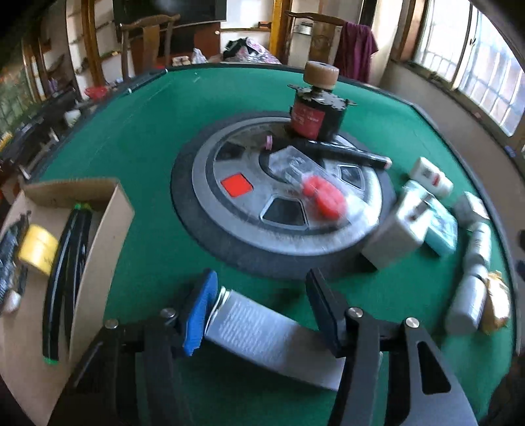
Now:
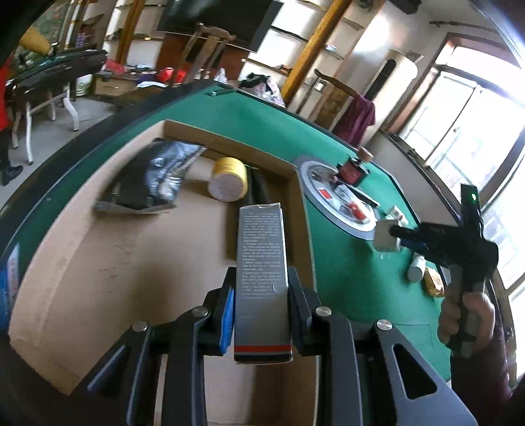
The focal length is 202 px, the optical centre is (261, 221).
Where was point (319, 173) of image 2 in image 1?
[241, 142]
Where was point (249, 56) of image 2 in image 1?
[222, 26]
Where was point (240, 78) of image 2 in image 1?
[221, 50]
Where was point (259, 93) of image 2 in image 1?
[243, 58]
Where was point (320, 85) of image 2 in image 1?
[307, 29]
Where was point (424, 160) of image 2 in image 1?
[450, 82]
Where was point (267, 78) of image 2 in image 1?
[246, 39]
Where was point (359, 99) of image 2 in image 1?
[348, 26]
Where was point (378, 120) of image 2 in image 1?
[382, 47]
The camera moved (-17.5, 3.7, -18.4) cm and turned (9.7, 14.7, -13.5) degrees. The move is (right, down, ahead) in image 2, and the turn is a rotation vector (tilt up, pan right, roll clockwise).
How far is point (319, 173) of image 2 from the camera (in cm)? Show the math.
Same point in image 1: (241, 142)
Lens distortion: small
With the camera's turn undone = (241, 142) rotated by (-9.7, -14.7, 13.5) degrees = (205, 168)
Shift in x = 205 − 319 = -114 px
Pixels from centre = 205 − 261 = -56 px
Depth = (focal length × move right − pixels from centre × move ahead) ÷ shift = (202 × (-17.5) − (-56) × (-18.4)) ÷ (-114) = (-3535 − 1030.4) ÷ (-114) = -4565.4 ÷ (-114) = 40.0 cm
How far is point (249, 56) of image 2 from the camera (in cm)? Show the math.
Same point in image 1: (222, 26)
Lens distortion: too large to triangulate
Depth ≈ 164.5 cm
